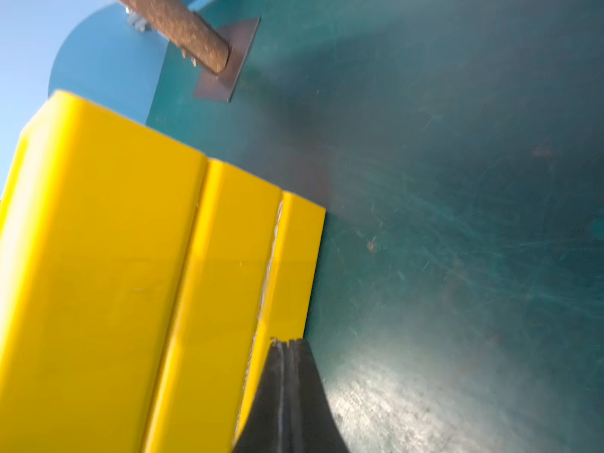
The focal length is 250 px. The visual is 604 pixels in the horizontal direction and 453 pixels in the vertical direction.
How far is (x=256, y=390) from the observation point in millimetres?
72

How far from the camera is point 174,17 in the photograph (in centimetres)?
35.4

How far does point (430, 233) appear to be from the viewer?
22.2 centimetres

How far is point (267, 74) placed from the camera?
1.253 feet

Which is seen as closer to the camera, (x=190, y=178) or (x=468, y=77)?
(x=190, y=178)

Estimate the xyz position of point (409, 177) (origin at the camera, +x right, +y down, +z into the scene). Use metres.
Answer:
(0.096, -0.041, 0.239)

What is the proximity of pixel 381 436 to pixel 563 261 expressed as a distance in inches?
6.84

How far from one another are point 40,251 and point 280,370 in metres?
0.108

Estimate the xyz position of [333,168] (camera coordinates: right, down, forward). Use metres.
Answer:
(0.034, -0.060, 0.285)

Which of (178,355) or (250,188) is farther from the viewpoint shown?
(250,188)

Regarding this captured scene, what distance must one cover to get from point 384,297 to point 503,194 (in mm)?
114

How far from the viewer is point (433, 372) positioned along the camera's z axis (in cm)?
20.5

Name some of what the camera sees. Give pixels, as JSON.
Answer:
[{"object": "cabinet", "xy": [91, 273]}]

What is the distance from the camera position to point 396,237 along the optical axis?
0.236 metres

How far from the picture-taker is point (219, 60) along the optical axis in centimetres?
43.2

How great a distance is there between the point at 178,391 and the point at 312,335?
14.1 centimetres

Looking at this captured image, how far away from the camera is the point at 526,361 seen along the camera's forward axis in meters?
0.181

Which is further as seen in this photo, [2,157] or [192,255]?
[2,157]
